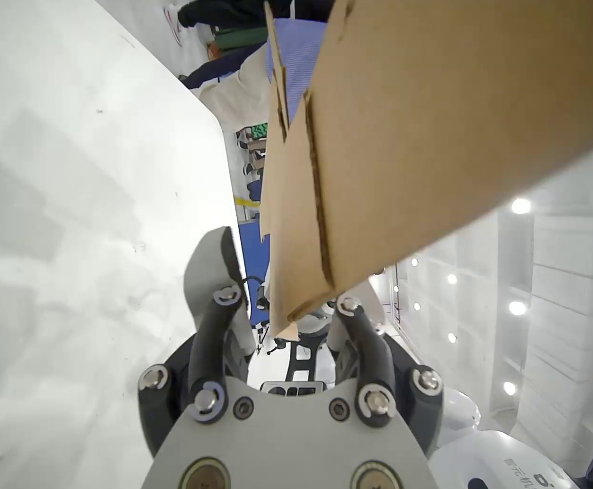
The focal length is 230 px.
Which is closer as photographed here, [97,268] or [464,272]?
[97,268]

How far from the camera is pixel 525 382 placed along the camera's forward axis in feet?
13.926

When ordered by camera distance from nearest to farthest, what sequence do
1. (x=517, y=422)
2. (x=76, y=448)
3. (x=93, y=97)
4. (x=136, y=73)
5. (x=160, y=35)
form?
(x=76, y=448) → (x=93, y=97) → (x=136, y=73) → (x=160, y=35) → (x=517, y=422)

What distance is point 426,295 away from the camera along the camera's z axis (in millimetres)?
6411

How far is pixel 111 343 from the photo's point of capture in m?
0.225

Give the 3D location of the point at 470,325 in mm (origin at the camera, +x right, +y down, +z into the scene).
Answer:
(4035, 1875, 5142)

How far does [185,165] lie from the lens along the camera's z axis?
0.431 metres

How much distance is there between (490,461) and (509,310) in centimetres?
589.2

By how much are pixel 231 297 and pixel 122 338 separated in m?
0.242

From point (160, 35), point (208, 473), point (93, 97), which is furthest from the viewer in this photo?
point (160, 35)

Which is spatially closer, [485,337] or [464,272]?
[485,337]

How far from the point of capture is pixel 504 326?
4502 mm

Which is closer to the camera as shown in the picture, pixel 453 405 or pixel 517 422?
pixel 453 405

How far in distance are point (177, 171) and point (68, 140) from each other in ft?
0.641

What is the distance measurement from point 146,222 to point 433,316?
7394mm

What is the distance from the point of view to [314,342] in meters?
0.263

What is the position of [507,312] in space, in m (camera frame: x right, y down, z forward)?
(4.342, 1.380, 4.473)

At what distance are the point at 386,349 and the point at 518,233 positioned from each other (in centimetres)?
602.0

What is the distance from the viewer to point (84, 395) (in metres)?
0.186

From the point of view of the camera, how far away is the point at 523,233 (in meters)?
4.206

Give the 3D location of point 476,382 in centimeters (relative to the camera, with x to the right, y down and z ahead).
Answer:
(415.2, 317.0, 493.7)

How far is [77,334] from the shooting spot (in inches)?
7.54

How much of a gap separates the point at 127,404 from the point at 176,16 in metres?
2.711
